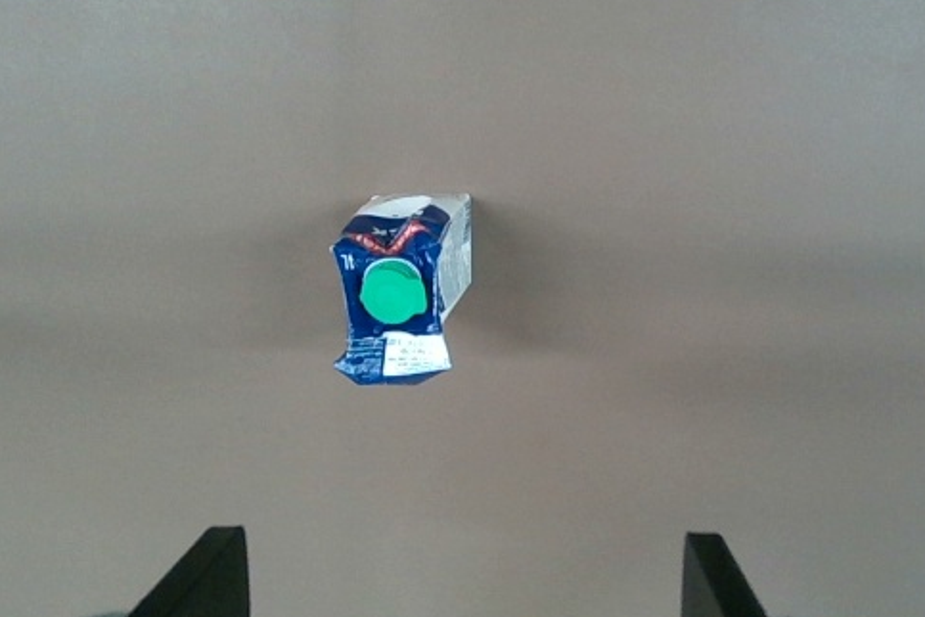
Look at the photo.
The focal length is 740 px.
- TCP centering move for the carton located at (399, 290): left by 50mm / up by 29mm
